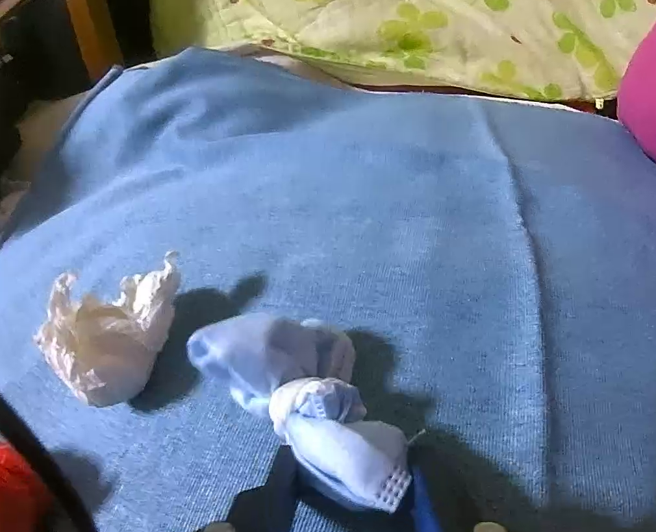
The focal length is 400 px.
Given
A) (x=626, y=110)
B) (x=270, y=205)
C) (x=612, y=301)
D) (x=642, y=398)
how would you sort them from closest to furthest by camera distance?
(x=642, y=398) < (x=612, y=301) < (x=270, y=205) < (x=626, y=110)

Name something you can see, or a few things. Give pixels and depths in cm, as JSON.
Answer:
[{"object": "wide blue knitted blanket", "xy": [471, 231], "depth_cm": 20.0}, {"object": "knotted pale blue face mask", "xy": [303, 387], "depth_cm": 11.4}]

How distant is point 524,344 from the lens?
0.140 meters

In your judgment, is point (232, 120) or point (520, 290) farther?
point (232, 120)

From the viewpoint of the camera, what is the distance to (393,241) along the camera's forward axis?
203 mm

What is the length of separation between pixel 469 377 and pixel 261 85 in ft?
1.272

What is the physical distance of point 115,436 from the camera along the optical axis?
14.2cm

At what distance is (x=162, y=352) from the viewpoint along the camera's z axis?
0.172m

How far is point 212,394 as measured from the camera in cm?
14.9

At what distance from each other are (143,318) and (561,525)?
17.4cm

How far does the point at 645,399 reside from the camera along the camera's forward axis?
0.366ft

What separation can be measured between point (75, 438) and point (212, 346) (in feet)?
0.318

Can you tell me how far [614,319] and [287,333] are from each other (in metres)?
0.141

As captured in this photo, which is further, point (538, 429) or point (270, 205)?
point (270, 205)

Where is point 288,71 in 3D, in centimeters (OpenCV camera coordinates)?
(-4.9, -23.8, 44.3)

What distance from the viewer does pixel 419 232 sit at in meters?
0.206

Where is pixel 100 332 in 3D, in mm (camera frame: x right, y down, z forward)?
(-94, 23, 144)

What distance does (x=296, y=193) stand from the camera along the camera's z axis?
0.262 meters
